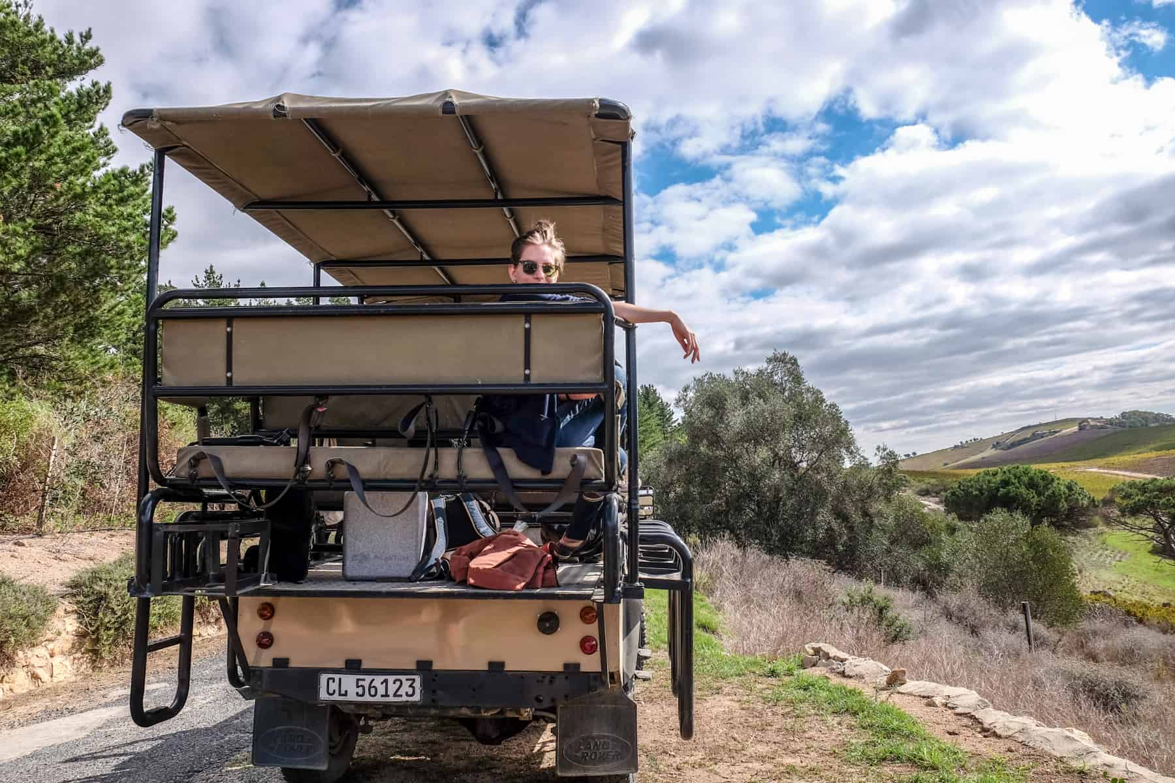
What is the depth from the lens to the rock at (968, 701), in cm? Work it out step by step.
Edges: (947, 704), (990, 704)
True span across the view ≈ 33.8 cm
Span in pixels = 990 - 947 = 43 px
Focal length ≈ 810 px
Distance from the camera = focal length * true span / span in pixels = 810 * 33.8 / 43 = 636.7 cm
